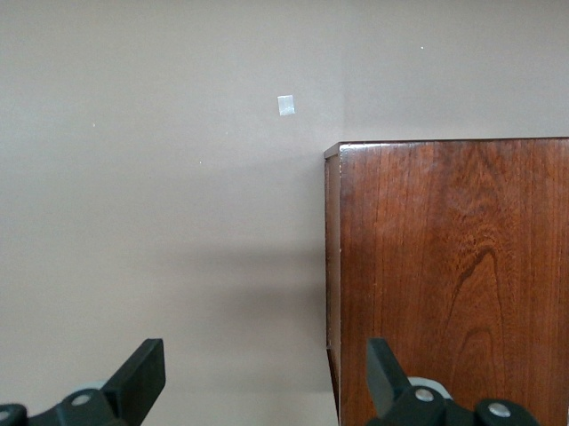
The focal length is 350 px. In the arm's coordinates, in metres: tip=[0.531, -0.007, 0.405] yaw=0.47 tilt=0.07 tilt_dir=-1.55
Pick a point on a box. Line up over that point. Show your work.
Box: pixel (453, 275)
Where the gripper would land: (289, 216)
Gap right in the image ≈ 0.180 m
Gap up in the image ≈ -0.034 m
Image right, in the arm's axes = (cos(yaw), sin(yaw)) = (cos(0.47), sin(0.47)) = (0.892, 0.453)
Image up, in the arm's axes = (-sin(yaw), cos(yaw)) = (-0.453, 0.892)
Move = gap right · image right + gap up · image up = 0.180 · (0.892, 0.453) + (-0.034) · (-0.453, 0.892) = (0.176, 0.051) m
New position = tip + move = (0.531, -0.007) + (0.176, 0.051) = (0.707, 0.044) m
Distance to move = √(0.176² + 0.051²) = 0.183 m
Already lined up (within 0.02 m)? 0.183 ≥ 0.02, so no
